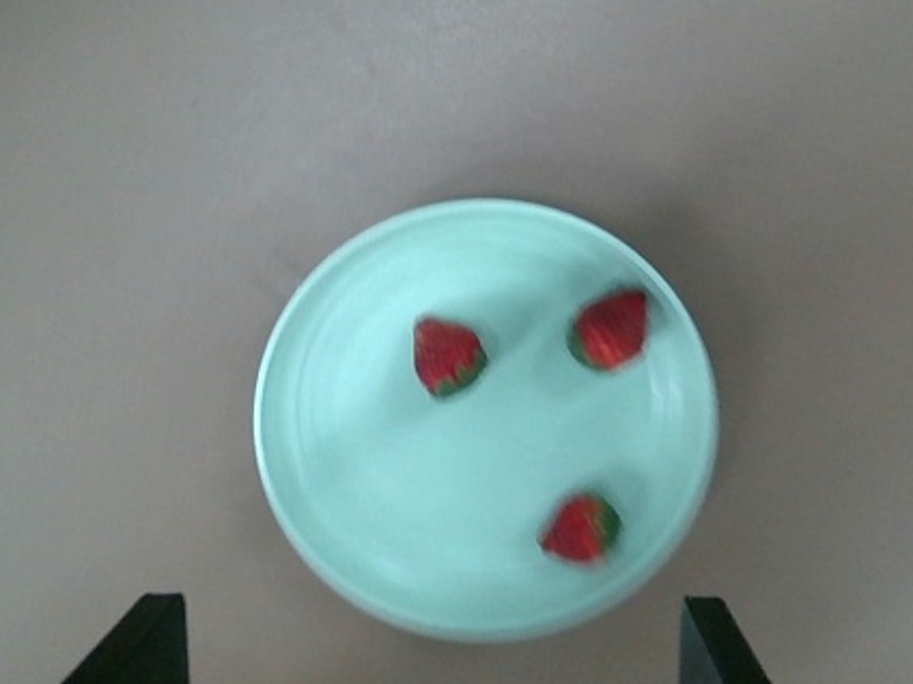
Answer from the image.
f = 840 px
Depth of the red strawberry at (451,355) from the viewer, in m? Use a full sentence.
The z-distance from the camera to the red strawberry at (451,355) is 0.349 metres.

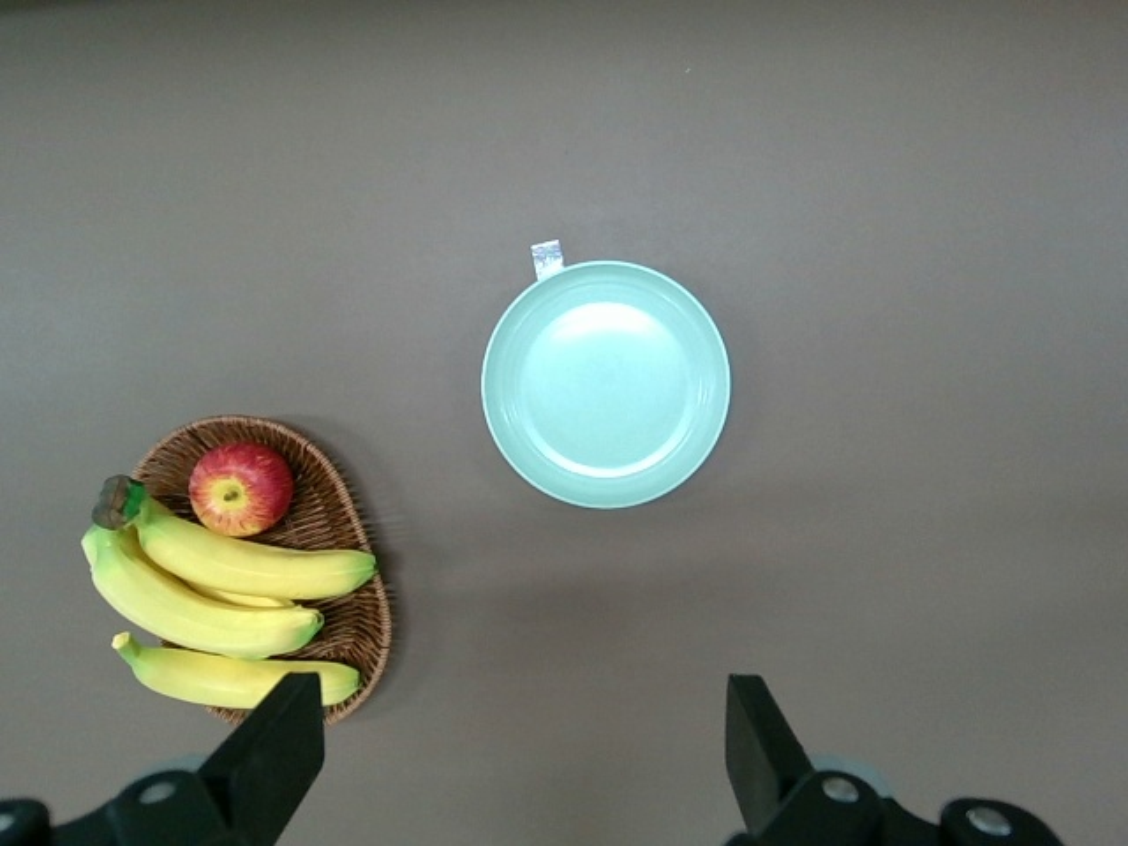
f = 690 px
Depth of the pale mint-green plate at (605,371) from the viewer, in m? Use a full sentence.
The z-distance from the camera to the pale mint-green plate at (605,371) is 0.561 metres.

